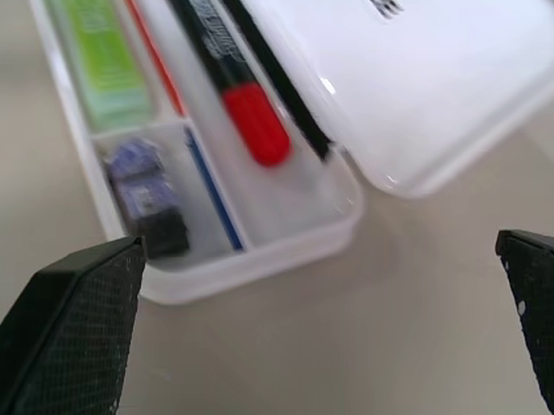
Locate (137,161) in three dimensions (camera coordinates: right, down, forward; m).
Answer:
(-0.049, -0.016, 0.184)

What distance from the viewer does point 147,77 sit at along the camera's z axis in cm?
21.6

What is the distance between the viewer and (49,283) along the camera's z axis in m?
0.07

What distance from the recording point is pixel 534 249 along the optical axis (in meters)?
0.09

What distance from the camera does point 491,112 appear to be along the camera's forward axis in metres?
0.17

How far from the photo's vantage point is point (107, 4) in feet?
0.74

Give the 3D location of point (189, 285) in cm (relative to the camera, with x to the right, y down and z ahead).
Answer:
(-2.8, 2.5, 16.8)

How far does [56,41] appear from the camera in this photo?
0.699 ft

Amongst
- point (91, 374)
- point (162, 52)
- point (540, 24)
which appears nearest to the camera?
point (91, 374)

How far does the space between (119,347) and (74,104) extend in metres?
0.14

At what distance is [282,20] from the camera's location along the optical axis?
0.24 metres

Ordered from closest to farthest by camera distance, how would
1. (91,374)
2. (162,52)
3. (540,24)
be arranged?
(91,374)
(540,24)
(162,52)

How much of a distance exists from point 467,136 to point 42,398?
0.493ft

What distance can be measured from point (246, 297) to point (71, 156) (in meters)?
0.09

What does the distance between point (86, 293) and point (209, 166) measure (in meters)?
0.12

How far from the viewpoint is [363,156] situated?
0.673 ft

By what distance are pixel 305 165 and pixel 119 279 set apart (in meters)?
0.13

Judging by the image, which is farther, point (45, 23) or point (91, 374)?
point (45, 23)

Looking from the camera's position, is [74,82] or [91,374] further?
[74,82]

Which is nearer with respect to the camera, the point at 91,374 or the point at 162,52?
the point at 91,374

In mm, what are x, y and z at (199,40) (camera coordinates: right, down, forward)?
(-33, -71, 223)

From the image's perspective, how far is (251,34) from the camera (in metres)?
0.23

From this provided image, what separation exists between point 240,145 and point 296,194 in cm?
3.3
